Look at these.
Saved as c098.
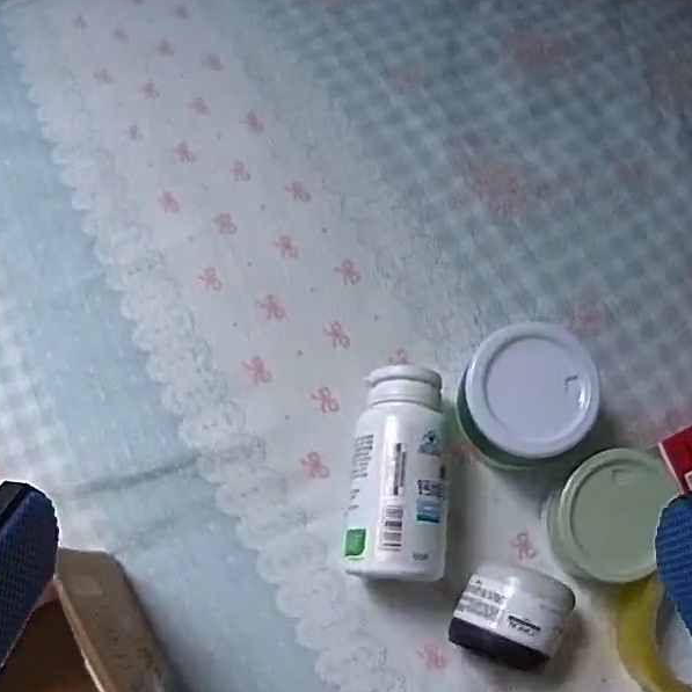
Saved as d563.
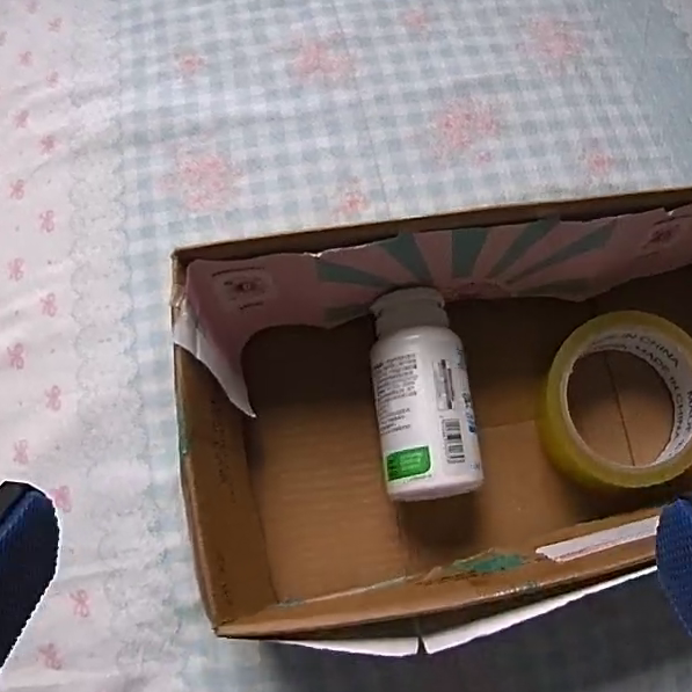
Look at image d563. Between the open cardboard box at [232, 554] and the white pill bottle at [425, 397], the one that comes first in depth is the open cardboard box.
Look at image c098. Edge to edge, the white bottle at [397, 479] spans 4.7 cm.
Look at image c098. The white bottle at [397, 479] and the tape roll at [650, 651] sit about 16.5 cm from each other.
